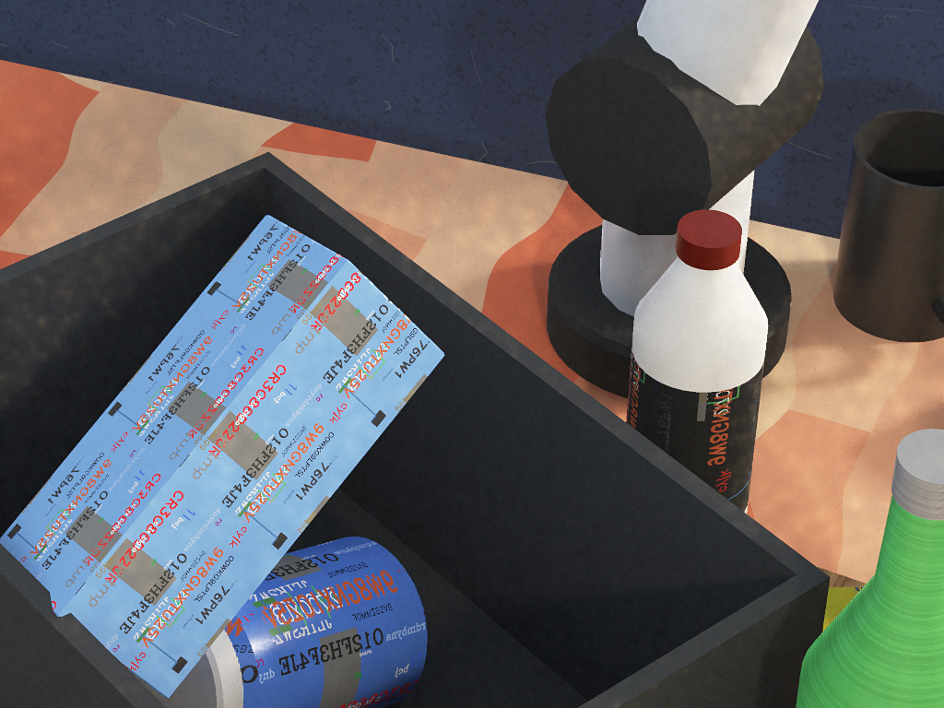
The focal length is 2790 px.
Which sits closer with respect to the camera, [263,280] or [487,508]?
[263,280]

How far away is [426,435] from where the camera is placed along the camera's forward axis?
51.98 inches

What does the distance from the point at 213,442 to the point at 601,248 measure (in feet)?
1.396

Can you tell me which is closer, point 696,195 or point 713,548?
point 713,548

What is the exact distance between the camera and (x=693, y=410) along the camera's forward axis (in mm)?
1322

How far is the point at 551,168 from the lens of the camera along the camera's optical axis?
5.931 feet

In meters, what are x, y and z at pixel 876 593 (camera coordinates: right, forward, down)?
(0.148, 1.023, 0.088)

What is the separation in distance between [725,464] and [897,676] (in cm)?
33.5

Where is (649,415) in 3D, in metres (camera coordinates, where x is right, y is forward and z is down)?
(0.085, 1.336, 0.029)

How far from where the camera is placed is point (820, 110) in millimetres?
1714

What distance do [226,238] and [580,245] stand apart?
250mm

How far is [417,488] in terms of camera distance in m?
1.348

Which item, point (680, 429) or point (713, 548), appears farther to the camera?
point (680, 429)

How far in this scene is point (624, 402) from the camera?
1.475 meters

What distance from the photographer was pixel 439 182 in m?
1.626

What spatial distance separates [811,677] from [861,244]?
488 mm

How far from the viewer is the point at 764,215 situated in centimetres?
177.5

